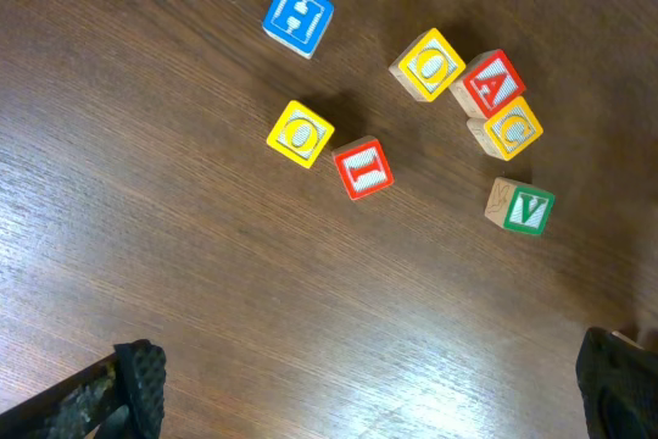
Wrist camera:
If the end effector should aim straight at the blue cube at (297, 20), what in-plane move is needed? In millimeters, please. Reply in plain English. 33 millimeters left and 76 millimeters up to line up with the blue cube at (297, 20).
How far back from the lens is the green-faced cube at (519, 206)? In millimeters, please. Tell me briefly. 263 millimeters or so.
Determine if the green-faced cube at (519, 206) is positioned left of the end effector. no
